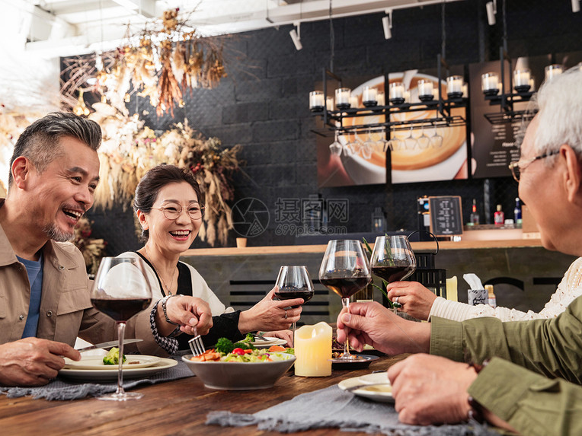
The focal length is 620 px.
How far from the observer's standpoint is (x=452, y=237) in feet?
17.8

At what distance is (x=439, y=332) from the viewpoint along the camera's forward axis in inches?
54.6

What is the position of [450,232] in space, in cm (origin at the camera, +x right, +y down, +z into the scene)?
(140, 13, 541)

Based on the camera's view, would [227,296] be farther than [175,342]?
Yes

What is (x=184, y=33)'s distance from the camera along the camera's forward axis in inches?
190

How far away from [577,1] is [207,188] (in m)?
3.85

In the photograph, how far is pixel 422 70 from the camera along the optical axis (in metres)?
6.19

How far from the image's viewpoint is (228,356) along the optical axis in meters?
1.27

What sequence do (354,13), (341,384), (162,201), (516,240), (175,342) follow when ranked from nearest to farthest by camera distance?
(341,384) < (175,342) < (162,201) < (516,240) < (354,13)

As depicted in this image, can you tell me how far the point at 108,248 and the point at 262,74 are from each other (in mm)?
2806

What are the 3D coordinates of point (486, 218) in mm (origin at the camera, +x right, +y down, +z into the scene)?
(1899, 7, 5989)

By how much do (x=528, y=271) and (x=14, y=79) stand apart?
520 cm

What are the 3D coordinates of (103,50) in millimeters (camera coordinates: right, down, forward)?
(-2241, -2000, 7342)

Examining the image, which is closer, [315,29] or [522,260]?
[522,260]

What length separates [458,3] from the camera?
626 cm

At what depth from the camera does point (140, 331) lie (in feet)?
5.72

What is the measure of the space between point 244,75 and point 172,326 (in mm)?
5716

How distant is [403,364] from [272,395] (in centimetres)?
31

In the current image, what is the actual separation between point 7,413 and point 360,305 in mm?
759

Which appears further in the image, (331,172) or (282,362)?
(331,172)

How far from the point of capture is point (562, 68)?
496 cm

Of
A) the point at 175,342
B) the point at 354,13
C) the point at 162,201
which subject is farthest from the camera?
the point at 354,13

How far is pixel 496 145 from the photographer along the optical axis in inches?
233
